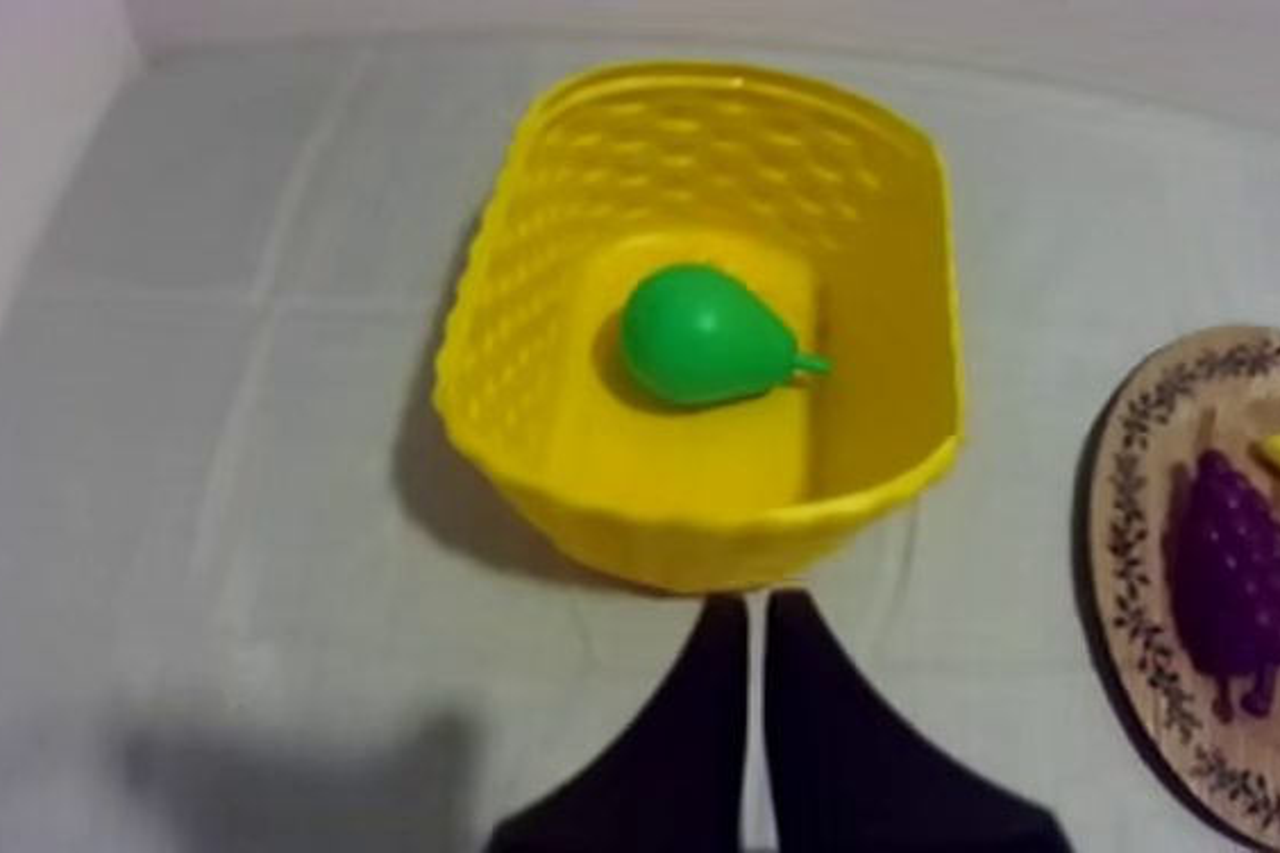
Operator: Estimate the pear's real width, not how big it looks in the image. I need it in cm.
Robot: about 7.7 cm
